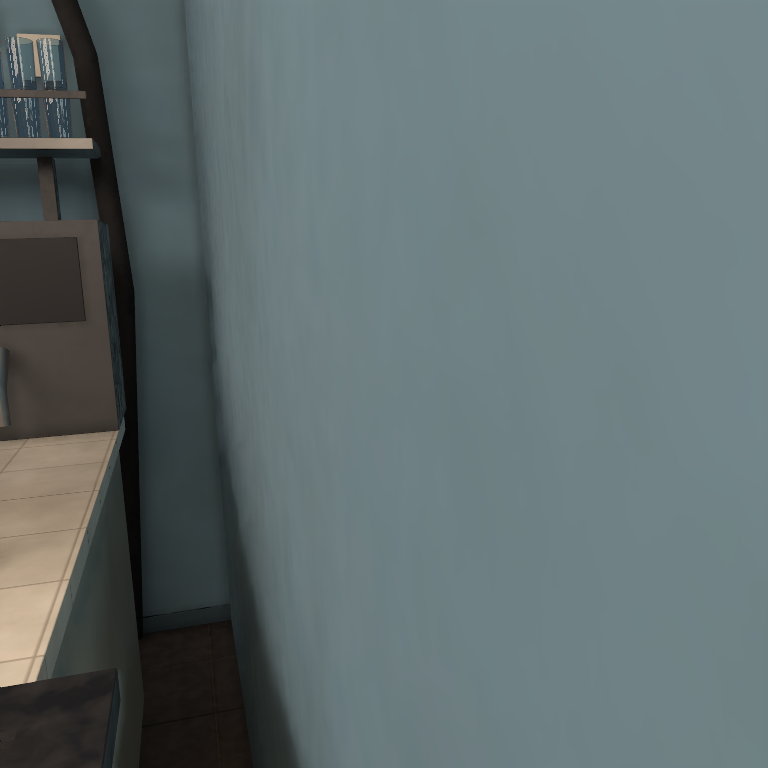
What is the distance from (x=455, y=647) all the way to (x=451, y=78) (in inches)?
7.37

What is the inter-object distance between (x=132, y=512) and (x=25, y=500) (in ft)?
3.77

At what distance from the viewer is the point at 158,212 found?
2.37 meters

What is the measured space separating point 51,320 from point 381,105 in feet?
5.47

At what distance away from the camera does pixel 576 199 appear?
15.6 cm

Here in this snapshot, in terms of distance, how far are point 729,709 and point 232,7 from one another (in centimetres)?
89.2

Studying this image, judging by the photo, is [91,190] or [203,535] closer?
[91,190]

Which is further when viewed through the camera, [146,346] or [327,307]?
[146,346]

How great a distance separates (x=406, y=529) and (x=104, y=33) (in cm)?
240.9

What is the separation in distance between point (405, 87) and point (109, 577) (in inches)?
60.83

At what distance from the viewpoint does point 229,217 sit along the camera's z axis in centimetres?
114.4

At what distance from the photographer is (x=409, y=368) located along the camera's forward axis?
0.28 meters

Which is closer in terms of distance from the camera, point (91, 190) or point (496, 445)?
point (496, 445)

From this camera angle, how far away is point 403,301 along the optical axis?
28.3 centimetres

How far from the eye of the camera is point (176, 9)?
228.7 centimetres

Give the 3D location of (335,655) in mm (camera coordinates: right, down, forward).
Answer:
(-33, 187, 504)

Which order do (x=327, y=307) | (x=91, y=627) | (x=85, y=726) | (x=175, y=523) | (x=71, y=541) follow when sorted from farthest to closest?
(x=175, y=523) > (x=91, y=627) > (x=71, y=541) > (x=85, y=726) > (x=327, y=307)

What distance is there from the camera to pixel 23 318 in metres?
1.74

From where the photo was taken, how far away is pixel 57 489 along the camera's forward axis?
139.2 centimetres

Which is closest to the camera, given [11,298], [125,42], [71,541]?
[71,541]

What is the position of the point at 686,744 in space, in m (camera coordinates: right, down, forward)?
(0.055, 0.066, 0.134)

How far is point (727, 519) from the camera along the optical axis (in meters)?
0.12

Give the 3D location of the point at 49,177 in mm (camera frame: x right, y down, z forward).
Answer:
(-968, -597, 2119)
